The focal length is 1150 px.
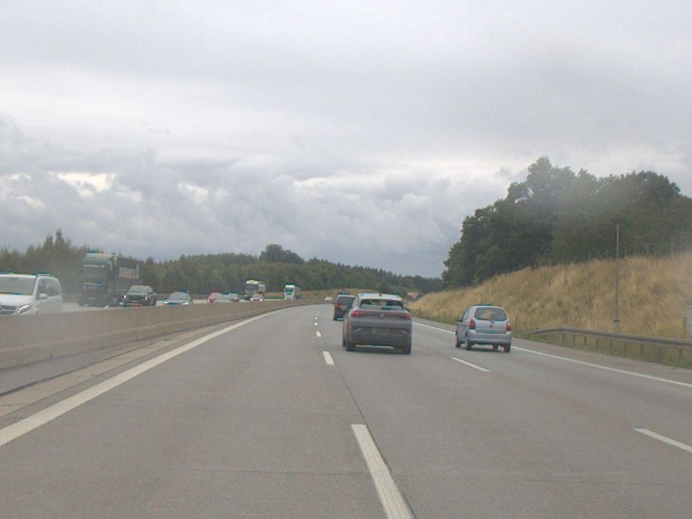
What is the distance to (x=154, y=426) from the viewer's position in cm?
1273

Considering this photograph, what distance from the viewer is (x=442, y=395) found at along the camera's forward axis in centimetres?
1815

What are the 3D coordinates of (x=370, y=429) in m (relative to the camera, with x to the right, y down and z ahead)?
(0.29, 1.87, 13.24)

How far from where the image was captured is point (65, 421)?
12.9 metres

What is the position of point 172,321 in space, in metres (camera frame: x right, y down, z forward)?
(-6.36, 2.17, 41.72)

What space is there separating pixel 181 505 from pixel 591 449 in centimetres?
537

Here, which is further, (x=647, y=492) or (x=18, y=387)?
(x=18, y=387)

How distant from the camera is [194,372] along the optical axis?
2123 cm

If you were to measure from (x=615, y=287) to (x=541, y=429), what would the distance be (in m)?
55.0

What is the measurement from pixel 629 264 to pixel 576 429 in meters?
59.2

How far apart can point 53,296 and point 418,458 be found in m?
29.0

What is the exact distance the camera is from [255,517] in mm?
7677

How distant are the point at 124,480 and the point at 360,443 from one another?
3462mm

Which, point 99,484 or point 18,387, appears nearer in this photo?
point 99,484

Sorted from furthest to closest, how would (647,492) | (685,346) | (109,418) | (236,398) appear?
(685,346), (236,398), (109,418), (647,492)

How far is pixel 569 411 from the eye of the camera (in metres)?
16.3

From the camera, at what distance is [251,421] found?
13547 millimetres

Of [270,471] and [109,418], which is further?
[109,418]

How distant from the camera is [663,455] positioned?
11.8 metres

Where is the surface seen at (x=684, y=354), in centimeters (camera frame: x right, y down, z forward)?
(1039, 279, 3569)

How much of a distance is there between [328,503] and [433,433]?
4.73m

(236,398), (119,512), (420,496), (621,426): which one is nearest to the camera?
(119,512)

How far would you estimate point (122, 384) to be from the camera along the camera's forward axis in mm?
17843
